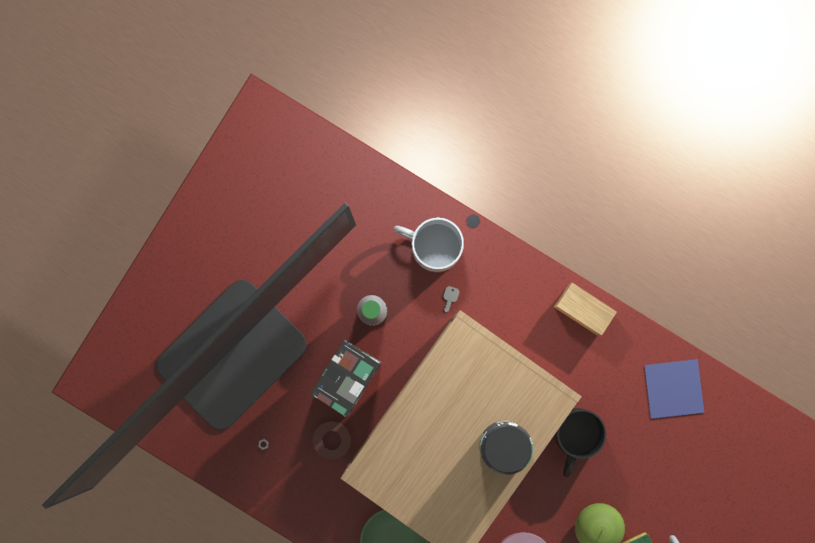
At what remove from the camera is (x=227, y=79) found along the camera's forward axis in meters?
3.693

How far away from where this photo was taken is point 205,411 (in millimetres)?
3029

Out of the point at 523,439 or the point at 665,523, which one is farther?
the point at 665,523

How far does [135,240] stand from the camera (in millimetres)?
3678

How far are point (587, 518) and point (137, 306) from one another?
83.6 cm

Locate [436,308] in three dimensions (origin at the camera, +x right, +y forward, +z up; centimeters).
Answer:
(5.0, 304.7, -6.3)

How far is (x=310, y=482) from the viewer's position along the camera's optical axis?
119.44 inches

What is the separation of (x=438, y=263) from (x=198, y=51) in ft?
3.024

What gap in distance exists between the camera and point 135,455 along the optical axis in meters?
3.657

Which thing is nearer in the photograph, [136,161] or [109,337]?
[109,337]

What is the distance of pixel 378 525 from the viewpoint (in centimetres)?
302.3

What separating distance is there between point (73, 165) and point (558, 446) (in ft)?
4.116

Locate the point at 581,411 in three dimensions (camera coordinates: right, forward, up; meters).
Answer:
(0.295, 3.035, -0.238)

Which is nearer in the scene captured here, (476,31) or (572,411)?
(572,411)

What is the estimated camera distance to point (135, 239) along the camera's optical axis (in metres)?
3.678

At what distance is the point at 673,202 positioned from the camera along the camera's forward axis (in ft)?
12.076

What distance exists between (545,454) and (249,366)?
523 millimetres
